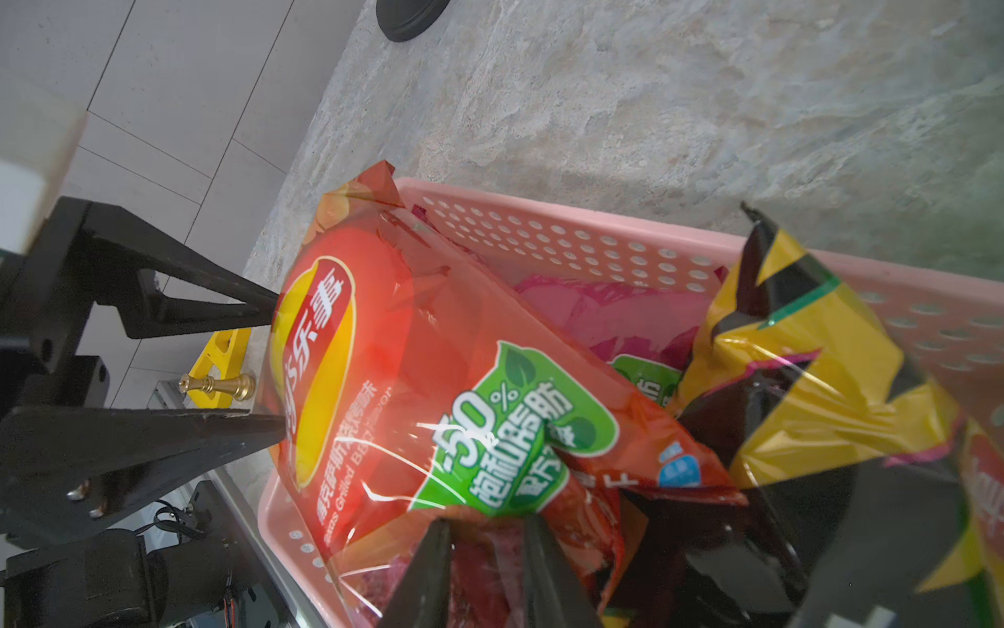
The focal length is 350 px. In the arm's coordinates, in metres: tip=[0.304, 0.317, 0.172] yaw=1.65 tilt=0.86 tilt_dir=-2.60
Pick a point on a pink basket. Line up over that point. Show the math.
Pink basket: pixel (618, 243)
Spot straight below the gripper: (490, 531)
Gap right in the picture: about 0.033 m
Gap up in the picture: about 0.111 m
Picture right, in the arm's axes = (cos(yaw), sin(yaw)) = (cos(1.65), sin(1.65)) = (-0.079, 0.997)
Picture up, in the arm's axes = (-sin(yaw), cos(yaw)) = (-0.997, -0.079)
Move = gap right * picture right + gap up * picture up = 0.033 * (-0.079, 0.997) + 0.111 * (-0.997, -0.079) = (-0.113, 0.024) m
Target = tip + move = (0.304, 0.317) + (-0.113, 0.024) = (0.191, 0.341) m
Distance to move = sqrt((-0.113)^2 + 0.024^2) = 0.116 m
Already lined up (within 0.02 m)? 0.116 >= 0.02, so no
